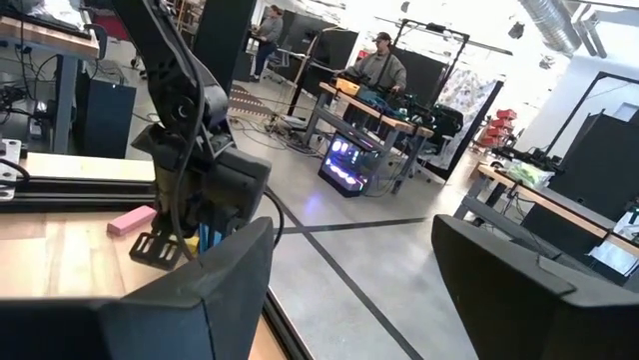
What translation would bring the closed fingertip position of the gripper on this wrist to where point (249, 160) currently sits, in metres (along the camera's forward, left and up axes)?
(0.253, 0.088, 0.037)

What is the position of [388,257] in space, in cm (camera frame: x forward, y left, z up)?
(244.2, -53.6, -60.5)

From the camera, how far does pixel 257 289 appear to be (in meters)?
0.088

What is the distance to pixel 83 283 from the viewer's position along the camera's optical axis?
39.7 centimetres

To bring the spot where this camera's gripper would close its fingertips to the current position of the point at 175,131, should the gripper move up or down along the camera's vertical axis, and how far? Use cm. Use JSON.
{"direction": "up", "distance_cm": 6.6}

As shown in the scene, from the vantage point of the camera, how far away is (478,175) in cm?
269.0

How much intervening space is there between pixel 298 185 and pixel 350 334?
1.574m

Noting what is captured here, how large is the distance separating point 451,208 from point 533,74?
97.41 inches

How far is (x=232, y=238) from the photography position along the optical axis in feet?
0.282

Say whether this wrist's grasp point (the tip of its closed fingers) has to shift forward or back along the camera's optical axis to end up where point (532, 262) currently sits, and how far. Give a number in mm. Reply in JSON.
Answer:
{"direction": "back", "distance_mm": 39}

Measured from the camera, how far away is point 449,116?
13.337 feet

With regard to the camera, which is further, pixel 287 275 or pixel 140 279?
pixel 287 275

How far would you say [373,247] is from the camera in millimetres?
2497

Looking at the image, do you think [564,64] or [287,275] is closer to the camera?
[287,275]

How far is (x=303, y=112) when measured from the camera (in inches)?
188.31

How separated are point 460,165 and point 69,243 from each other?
5.604 metres

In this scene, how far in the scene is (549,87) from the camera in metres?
4.636

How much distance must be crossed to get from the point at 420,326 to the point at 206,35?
316.1 cm

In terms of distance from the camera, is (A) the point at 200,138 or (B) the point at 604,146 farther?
(B) the point at 604,146

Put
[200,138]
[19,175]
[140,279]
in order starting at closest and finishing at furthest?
[200,138] → [140,279] → [19,175]

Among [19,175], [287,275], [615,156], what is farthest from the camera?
[615,156]

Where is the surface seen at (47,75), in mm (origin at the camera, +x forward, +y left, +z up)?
(2328, 1967, 739)

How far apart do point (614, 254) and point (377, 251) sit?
150.6cm

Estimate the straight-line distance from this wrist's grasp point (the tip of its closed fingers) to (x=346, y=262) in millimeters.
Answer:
2157

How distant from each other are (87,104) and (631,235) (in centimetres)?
340.3

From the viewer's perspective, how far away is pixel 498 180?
2429mm

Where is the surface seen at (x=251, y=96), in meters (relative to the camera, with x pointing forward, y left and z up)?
(4.850, 1.003, 1.212)
